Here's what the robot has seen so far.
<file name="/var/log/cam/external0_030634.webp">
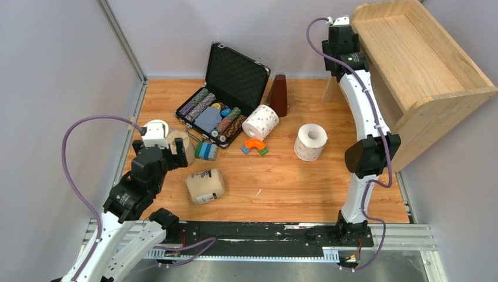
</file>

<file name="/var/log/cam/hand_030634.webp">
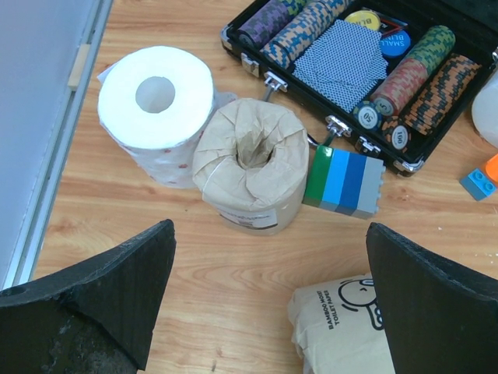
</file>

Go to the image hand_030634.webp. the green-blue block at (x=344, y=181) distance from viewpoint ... 363 mm
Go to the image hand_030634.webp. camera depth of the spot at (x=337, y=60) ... 418 mm
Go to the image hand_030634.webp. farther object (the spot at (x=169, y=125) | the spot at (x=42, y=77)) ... the spot at (x=42, y=77)
